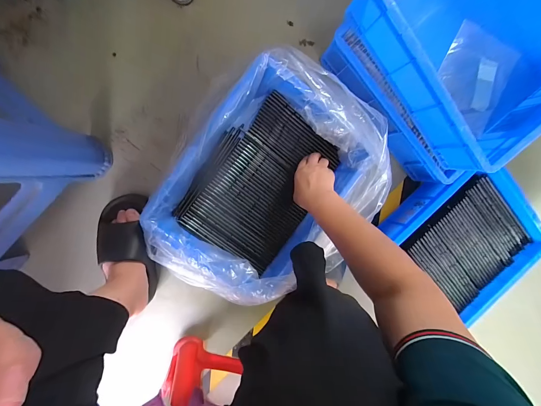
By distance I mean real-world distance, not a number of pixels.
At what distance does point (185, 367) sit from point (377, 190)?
0.550 metres

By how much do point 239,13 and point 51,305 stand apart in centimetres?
66.2

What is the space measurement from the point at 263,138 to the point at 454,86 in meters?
0.427

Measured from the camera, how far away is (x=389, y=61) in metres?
0.505

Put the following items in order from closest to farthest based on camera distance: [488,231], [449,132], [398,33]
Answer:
[398,33]
[449,132]
[488,231]

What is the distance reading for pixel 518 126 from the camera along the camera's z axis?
52.4 cm

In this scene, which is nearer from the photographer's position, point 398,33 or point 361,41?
point 398,33

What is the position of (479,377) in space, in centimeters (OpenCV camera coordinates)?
(16.8, 14.0, 20.8)

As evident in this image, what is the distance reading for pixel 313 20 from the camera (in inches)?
23.39

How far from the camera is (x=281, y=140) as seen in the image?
23.57 inches

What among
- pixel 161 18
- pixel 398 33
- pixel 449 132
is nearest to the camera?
pixel 398 33

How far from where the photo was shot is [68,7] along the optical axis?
533mm

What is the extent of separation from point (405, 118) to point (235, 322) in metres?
0.622

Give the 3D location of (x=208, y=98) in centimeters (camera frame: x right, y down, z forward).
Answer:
(-12.9, -22.0, 54.1)

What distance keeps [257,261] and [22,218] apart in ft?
1.475

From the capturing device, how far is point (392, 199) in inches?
27.33

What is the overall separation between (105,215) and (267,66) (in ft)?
1.469

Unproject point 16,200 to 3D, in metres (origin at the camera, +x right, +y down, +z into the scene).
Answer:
(-0.422, -0.003, 0.429)

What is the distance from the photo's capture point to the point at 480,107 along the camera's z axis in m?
0.576

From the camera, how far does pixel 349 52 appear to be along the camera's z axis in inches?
20.62

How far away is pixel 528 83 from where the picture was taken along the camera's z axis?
1.912 feet

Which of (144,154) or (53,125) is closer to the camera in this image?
(53,125)

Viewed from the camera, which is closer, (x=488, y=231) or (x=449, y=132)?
(x=449, y=132)
